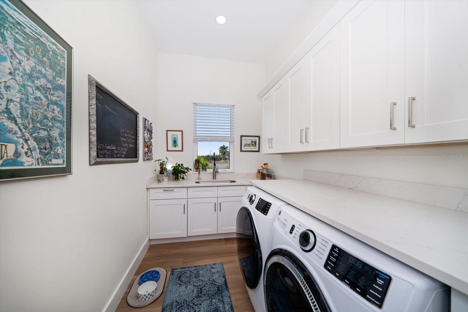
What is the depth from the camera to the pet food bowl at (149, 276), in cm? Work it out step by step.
Edges: (138, 278), (160, 274)
True size across the view ≈ 22.7 cm
Size in pixels = √((160 − 138)² + (278 − 274)²) = 22 px
Focal length ≈ 170 px
Depth = focal length × true size ÷ size in pixels = 170 × 22.7 ÷ 22 = 175.4 cm
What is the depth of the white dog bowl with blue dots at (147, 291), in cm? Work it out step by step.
Edges: (147, 281), (147, 300)
True size across the view ≈ 17.0 cm
Size in pixels = 300 − 281 = 19 px
Depth = focal length × true size ÷ size in pixels = 170 × 17.0 ÷ 19 = 152.1 cm
